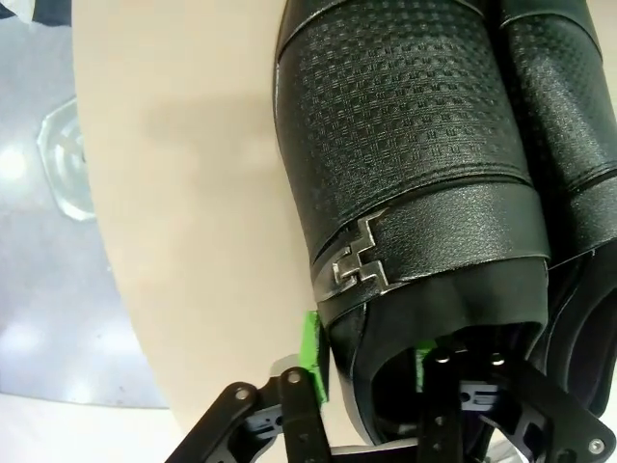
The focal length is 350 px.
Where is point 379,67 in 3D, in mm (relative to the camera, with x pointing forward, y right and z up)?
(102, 22, 55)

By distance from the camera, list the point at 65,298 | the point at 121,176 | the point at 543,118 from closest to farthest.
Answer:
the point at 543,118, the point at 121,176, the point at 65,298

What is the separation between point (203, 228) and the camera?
16.9cm

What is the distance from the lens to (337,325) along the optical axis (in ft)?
0.359

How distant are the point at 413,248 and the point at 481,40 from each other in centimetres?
8.4

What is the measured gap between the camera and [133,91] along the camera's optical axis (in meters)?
0.142

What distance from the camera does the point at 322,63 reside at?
0.359 ft

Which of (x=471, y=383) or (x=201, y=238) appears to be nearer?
(x=471, y=383)

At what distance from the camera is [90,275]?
112.8 cm

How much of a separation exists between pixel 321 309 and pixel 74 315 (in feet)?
4.844

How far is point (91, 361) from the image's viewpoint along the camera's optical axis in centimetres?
127.9

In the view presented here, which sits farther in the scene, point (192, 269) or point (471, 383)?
point (192, 269)

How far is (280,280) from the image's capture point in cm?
18.3

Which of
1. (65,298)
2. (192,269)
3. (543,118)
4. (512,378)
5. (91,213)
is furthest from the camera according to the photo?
(65,298)

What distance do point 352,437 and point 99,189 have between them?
0.234 m

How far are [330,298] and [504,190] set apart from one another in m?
0.063

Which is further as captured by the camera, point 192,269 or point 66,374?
point 66,374

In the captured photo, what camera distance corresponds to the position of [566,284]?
0.363 feet

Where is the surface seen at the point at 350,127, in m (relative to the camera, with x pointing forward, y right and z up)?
(0.106, 0.013, 0.034)

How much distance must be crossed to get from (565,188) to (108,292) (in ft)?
4.519

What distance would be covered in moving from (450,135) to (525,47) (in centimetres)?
7.1

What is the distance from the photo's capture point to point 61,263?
1.101m

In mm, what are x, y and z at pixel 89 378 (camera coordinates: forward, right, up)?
(1319, -1035, -663)
